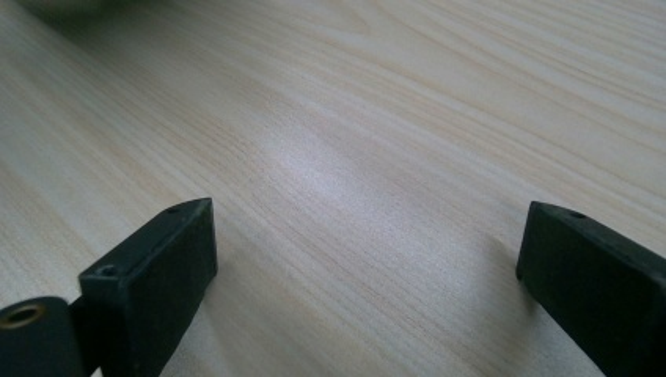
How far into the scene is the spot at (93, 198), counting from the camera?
Roughly 11.2 cm
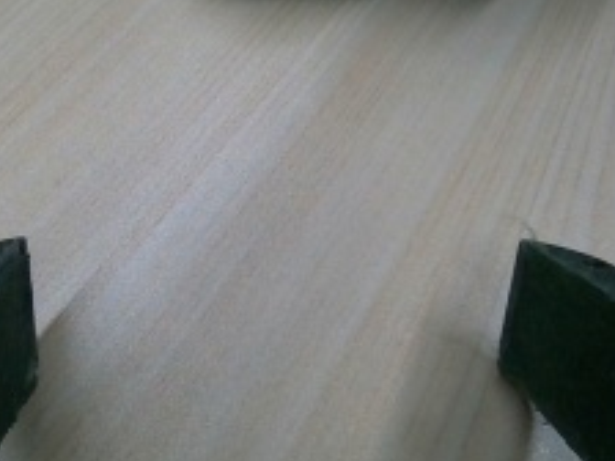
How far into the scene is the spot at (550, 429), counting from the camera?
Roughly 10.3 cm
